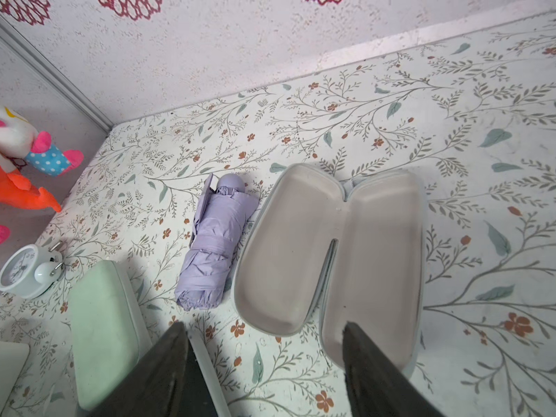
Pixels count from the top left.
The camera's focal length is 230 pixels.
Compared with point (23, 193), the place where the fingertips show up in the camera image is lower.
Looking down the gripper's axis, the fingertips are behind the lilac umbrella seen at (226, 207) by 20.7 cm.
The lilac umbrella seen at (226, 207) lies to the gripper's left.
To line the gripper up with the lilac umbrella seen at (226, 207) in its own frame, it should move 5.1 cm to the left and 5.1 cm down.
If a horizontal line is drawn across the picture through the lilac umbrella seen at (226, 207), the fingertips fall below it.
